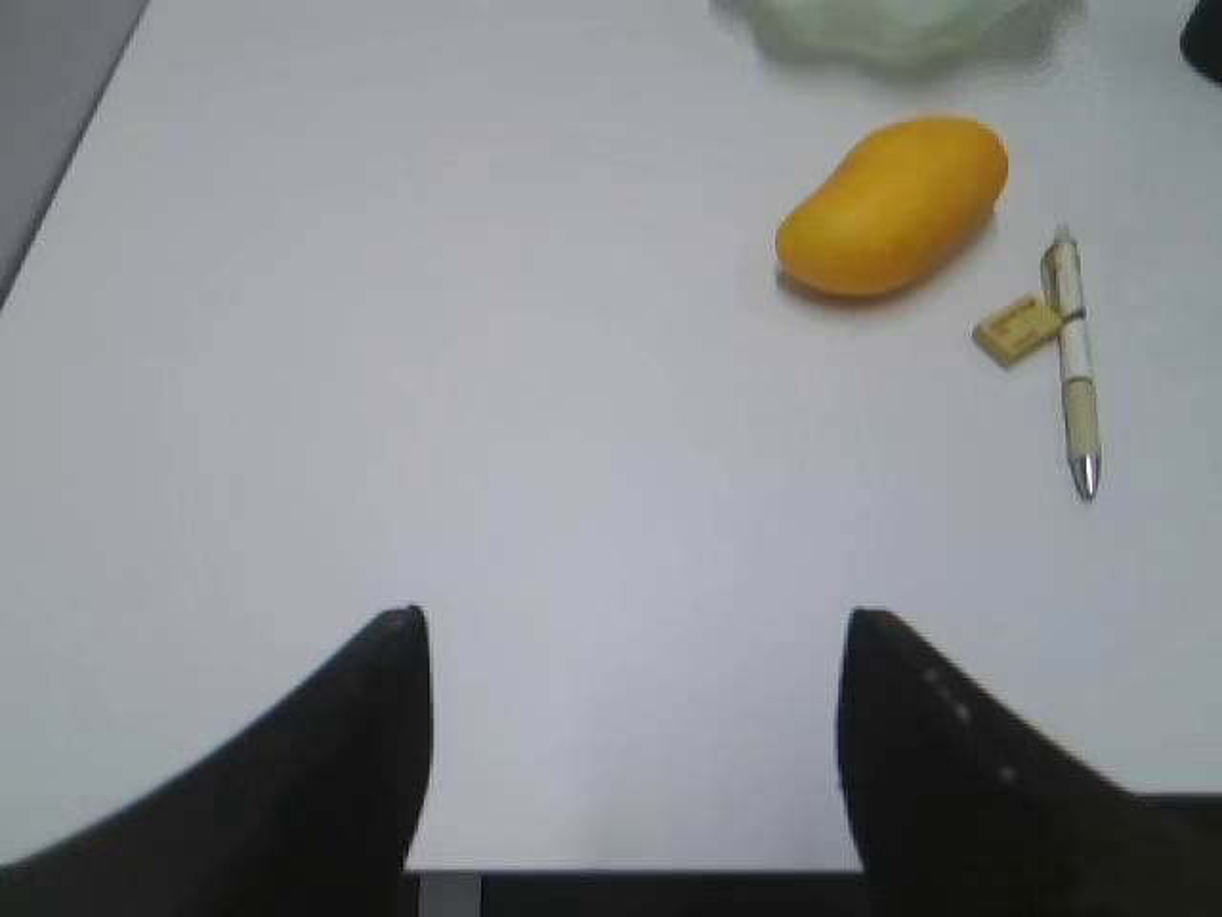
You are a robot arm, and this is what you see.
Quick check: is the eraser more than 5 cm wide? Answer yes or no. no
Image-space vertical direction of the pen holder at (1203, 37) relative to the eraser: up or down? up
